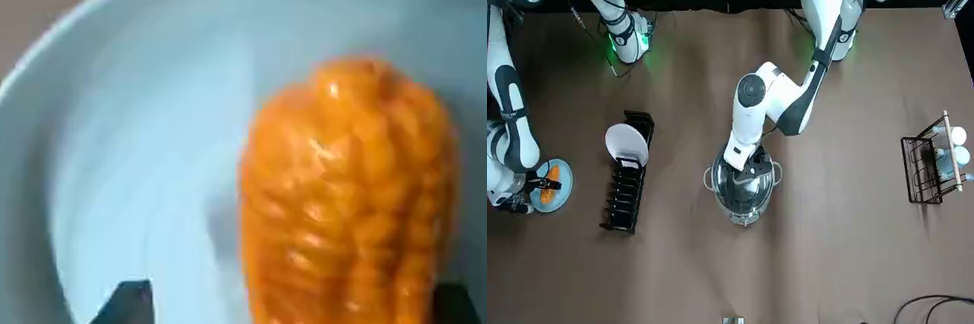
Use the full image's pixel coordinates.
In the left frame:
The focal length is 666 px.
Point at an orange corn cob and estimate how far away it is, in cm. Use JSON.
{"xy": [345, 223], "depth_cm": 11.5}
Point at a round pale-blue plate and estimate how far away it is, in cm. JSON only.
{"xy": [110, 174], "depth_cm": 16.5}
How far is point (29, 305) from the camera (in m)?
0.173
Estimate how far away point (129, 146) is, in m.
0.162
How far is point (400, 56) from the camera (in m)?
0.154
